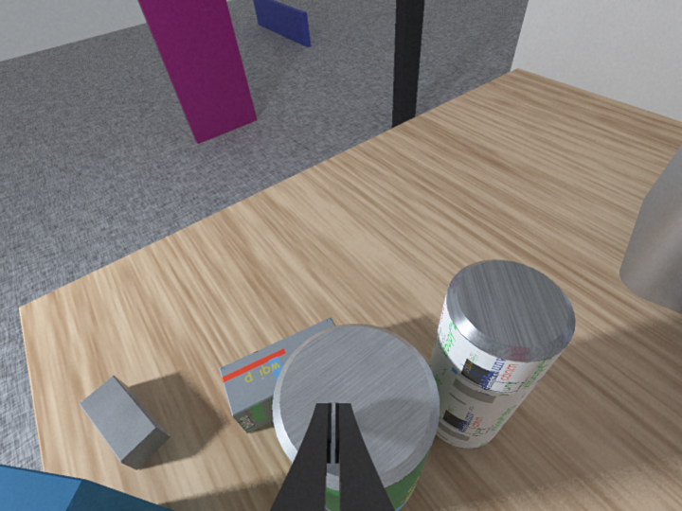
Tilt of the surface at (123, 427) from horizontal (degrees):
0
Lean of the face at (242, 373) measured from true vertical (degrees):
90
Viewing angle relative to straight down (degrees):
42
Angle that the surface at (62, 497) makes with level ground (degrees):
0
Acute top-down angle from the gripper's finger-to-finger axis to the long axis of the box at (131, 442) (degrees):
39
